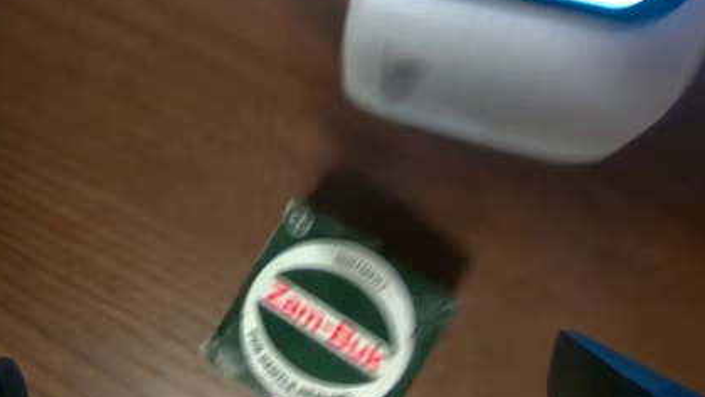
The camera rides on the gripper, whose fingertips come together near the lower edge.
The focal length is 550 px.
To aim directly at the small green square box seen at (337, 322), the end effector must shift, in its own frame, down.
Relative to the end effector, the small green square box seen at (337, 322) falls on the right.
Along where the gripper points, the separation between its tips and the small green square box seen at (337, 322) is 71 mm.
